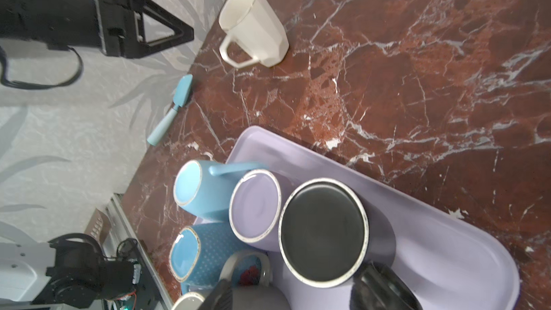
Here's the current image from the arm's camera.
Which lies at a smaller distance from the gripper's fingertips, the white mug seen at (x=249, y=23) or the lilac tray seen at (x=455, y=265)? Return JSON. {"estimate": "lilac tray"}
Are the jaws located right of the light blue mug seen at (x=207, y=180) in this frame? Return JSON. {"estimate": true}
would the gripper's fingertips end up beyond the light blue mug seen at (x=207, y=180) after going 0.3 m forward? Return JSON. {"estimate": true}
